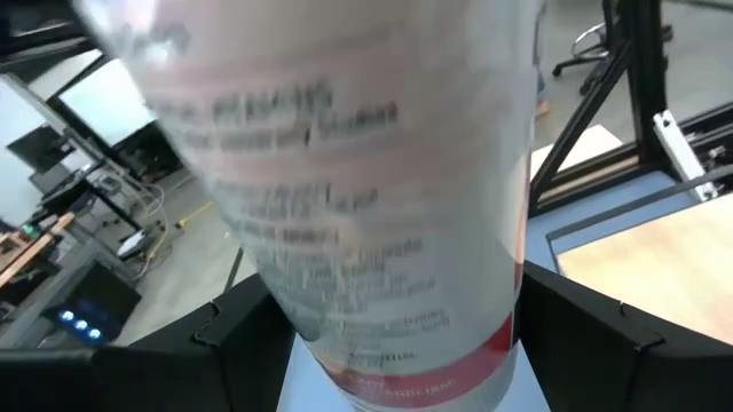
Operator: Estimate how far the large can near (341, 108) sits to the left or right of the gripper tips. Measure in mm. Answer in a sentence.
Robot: For the fingers to line up with the large can near (341, 108), the hand should shift 13 millimetres left.
